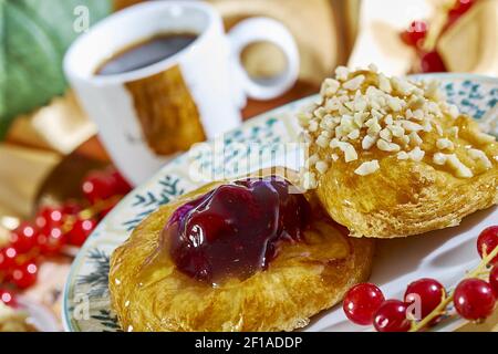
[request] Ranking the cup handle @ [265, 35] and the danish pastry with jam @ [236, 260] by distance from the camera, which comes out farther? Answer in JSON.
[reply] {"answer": "cup handle"}
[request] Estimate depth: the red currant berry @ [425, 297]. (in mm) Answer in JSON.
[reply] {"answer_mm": 272}
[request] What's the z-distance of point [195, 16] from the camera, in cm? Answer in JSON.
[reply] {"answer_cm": 45.1}
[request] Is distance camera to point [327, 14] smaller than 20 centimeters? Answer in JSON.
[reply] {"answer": false}
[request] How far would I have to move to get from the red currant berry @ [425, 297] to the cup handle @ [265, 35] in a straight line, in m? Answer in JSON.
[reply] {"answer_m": 0.200}
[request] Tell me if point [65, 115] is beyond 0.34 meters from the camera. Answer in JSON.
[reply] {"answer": true}
